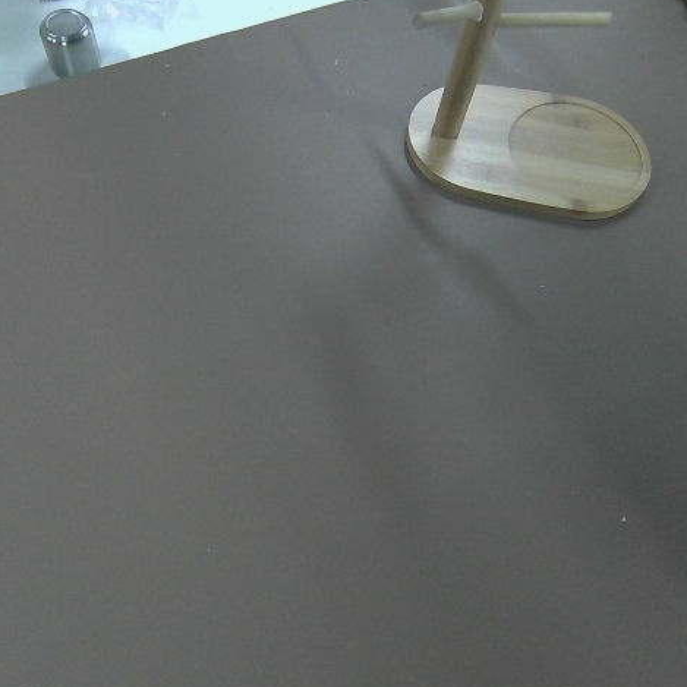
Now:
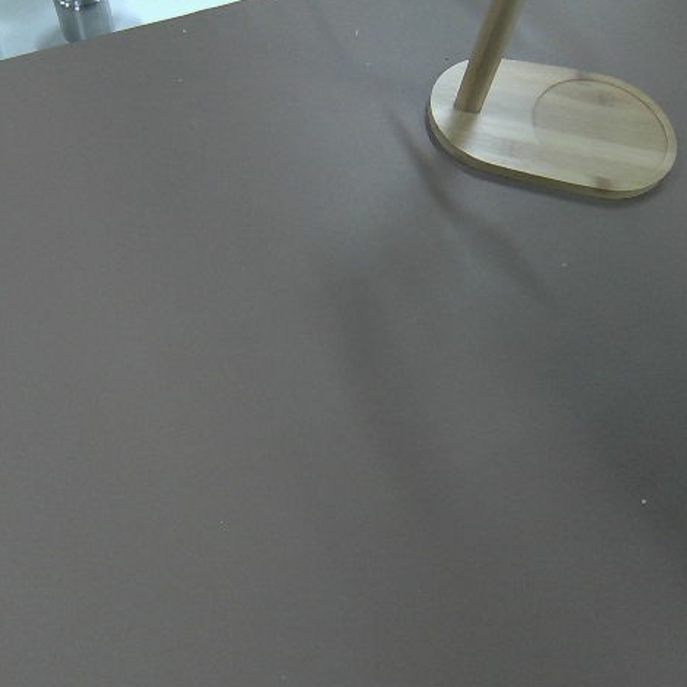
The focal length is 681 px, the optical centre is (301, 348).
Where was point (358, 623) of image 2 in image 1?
[343, 646]
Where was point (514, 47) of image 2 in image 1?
[490, 73]
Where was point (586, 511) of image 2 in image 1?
[567, 530]
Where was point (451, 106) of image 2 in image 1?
[429, 132]
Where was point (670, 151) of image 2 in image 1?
[644, 171]
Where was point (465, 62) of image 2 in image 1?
[441, 88]
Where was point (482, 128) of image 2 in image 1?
[460, 153]
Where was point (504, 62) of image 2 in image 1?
[480, 87]
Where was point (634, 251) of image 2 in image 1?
[611, 270]
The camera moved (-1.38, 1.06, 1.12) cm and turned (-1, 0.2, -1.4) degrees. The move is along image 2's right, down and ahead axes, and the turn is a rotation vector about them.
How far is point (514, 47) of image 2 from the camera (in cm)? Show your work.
In image 1: (490, 73)
Lens distortion: small
Without the rotation = (490, 73) rotated by (1, -0.2, 1.4) degrees = (496, 64)
Parallax in x = 496 - 514 = -18 px
Pixels from centre = 496 - 301 = 195 px
Depth = (focal length * move right - pixels from centre * move ahead) / parallax = (681 * (-1.38) - 195 * 1.12) / (-18) = (-939.78 - 218.4) / (-18) = -1158.18 / (-18) = 64.3 cm
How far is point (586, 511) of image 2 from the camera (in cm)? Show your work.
In image 1: (567, 530)
Lens distortion: small
Without the rotation = (567, 530) rotated by (1, -0.2, 1.4) degrees = (559, 523)
Parallax in x = 559 - 586 = -27 px
Pixels from centre = 559 - 301 = 258 px
Depth = (focal length * move right - pixels from centre * move ahead) / parallax = (681 * (-1.38) - 258 * 1.12) / (-27) = (-939.78 - 288.96) / (-27) = -1228.74 / (-27) = 45.5 cm
